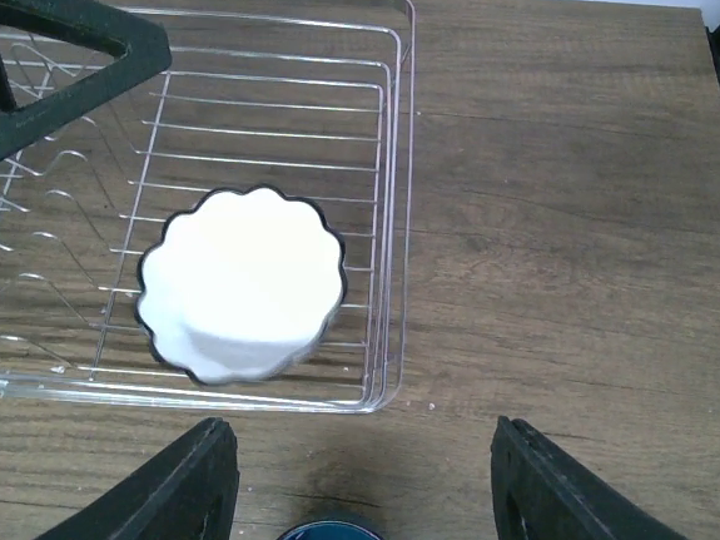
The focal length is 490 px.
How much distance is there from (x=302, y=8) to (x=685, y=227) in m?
0.43

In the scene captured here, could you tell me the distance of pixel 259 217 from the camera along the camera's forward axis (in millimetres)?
330

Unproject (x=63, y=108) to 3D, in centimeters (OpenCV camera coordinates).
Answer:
(-9.9, -5.4, 16.1)

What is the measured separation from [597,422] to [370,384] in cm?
17.4

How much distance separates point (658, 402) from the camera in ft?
1.22

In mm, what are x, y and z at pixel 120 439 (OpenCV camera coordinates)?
(-174, 123, 350)

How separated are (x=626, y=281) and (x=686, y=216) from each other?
0.09m

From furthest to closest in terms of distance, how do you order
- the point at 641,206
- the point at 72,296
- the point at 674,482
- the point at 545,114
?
the point at 545,114 → the point at 641,206 → the point at 72,296 → the point at 674,482

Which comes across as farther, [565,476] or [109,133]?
[109,133]

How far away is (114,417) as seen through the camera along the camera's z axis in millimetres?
355

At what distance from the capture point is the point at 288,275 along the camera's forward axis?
1.034ft

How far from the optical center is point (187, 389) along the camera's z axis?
1.200ft

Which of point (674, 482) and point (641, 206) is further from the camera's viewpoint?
point (641, 206)

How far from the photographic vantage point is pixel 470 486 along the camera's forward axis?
0.35 metres

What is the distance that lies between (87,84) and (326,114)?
0.31 metres

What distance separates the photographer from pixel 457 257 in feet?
1.35

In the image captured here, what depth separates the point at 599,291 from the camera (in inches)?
15.93

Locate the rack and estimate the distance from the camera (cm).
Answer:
[386,222], 41.9 cm
